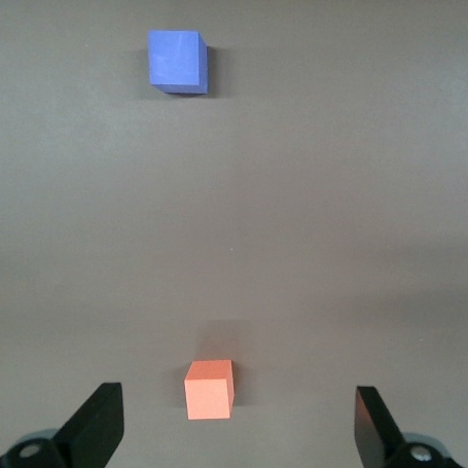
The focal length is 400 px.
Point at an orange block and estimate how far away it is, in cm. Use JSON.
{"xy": [210, 389], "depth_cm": 56.5}
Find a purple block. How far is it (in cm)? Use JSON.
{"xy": [179, 62], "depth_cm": 47.1}
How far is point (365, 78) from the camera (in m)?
0.527
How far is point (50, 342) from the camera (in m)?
0.612
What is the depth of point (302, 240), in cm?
57.5
